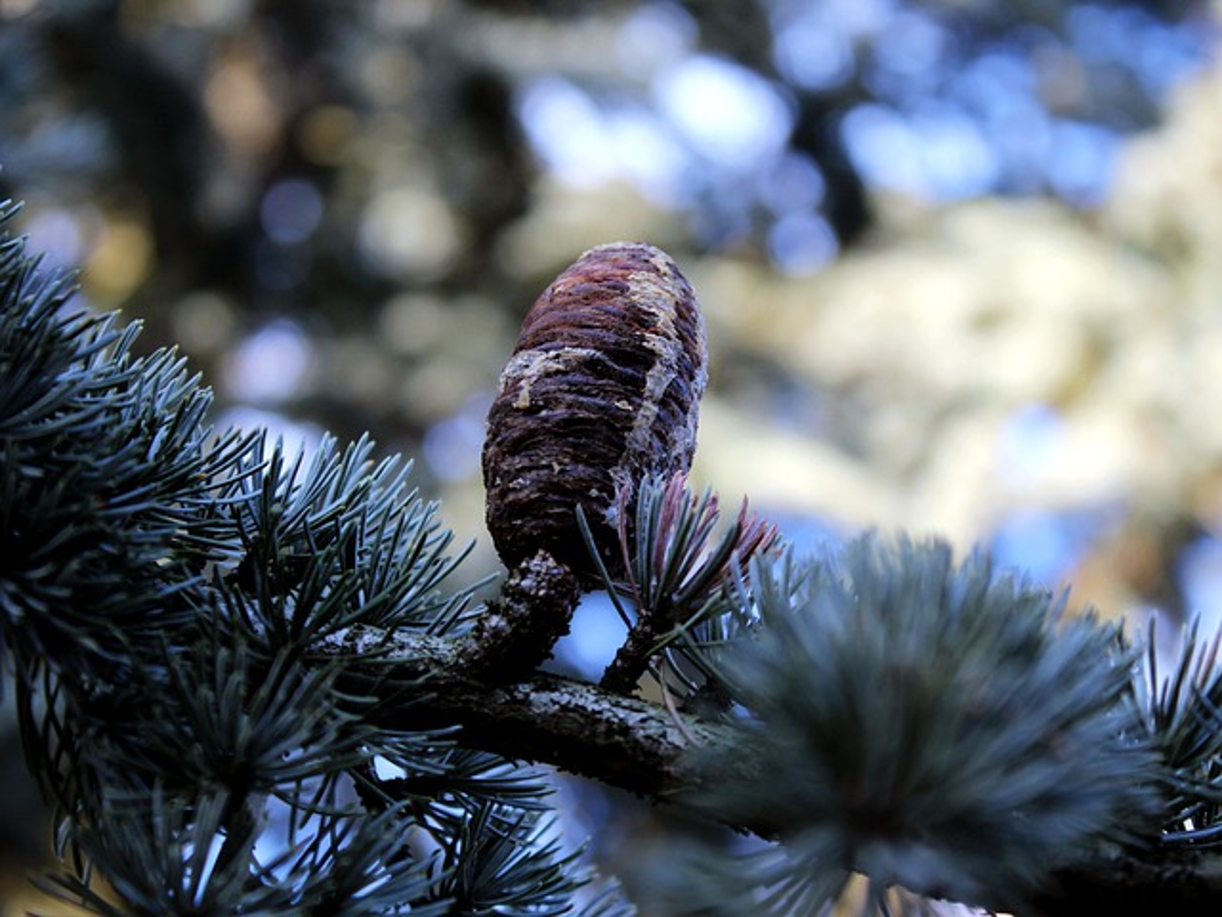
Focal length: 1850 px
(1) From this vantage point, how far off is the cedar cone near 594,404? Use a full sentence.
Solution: By my estimate, the cedar cone near 594,404 is 384 mm from the camera.
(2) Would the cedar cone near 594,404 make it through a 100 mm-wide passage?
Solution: Yes.
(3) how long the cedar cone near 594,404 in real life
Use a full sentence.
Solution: Based on the photo, the length of the cedar cone near 594,404 is estimated at 73 mm.
